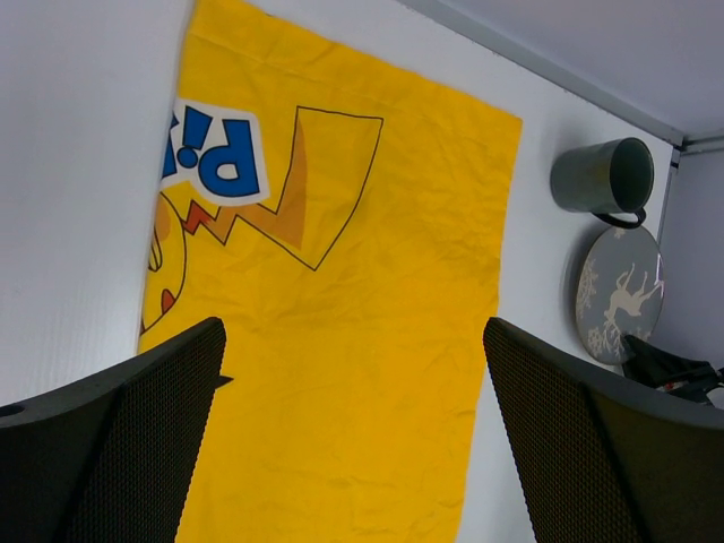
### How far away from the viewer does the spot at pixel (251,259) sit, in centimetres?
about 40.3 cm

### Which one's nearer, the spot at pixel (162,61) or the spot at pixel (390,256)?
the spot at pixel (162,61)

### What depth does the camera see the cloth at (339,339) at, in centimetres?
about 45.1 cm

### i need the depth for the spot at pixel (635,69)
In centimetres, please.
about 55.1 cm

